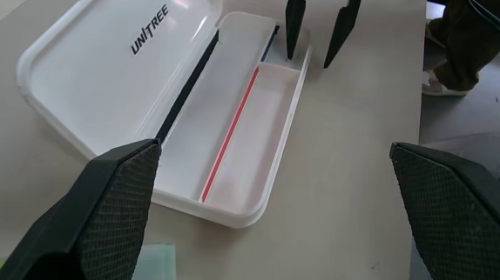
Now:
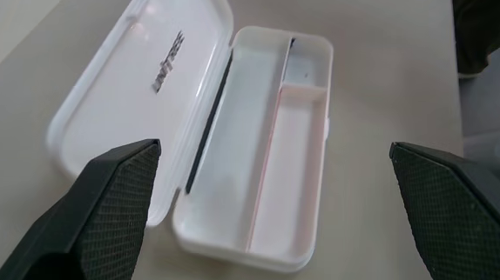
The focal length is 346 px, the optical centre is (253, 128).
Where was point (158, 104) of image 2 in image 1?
[136, 66]
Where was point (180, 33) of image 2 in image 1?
[165, 6]
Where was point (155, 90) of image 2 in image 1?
[133, 52]
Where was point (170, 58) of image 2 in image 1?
[151, 26]
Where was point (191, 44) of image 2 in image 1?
[175, 19]
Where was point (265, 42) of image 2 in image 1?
[247, 26]
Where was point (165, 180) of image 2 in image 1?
[136, 134]
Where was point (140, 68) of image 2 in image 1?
[122, 28]
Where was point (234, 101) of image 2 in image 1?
[211, 75]
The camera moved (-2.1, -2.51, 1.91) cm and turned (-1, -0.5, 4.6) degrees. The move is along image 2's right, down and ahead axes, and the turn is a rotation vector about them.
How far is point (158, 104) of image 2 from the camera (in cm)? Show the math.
In image 1: (136, 66)
Lens distortion: small
With the camera's turn undone = (136, 66) rotated by (1, 0.5, -4.6) degrees = (134, 69)
Disparity in y = 69 - 104 = -35 px
Pixels from centre = 69 - 128 = -59 px
Depth = (focal length × move down - pixels from centre × move ahead) / disparity = (346 × (-2.51) - (-59) × 1.91) / (-35) = (-868.46 - (-112.69)) / (-35) = -755.77 / (-35) = 21.6 cm
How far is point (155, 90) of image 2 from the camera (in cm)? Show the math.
In image 1: (133, 52)
Lens distortion: small
With the camera's turn undone = (133, 52) rotated by (1, 0.5, -4.6) degrees = (130, 56)
Disparity in y = 56 - 90 = -34 px
Pixels from centre = 56 - 128 = -72 px
Depth = (focal length × move down - pixels from centre × move ahead) / disparity = (346 × (-2.51) - (-72) × 1.91) / (-34) = (-868.46 - (-137.52)) / (-34) = -730.94 / (-34) = 21.5 cm
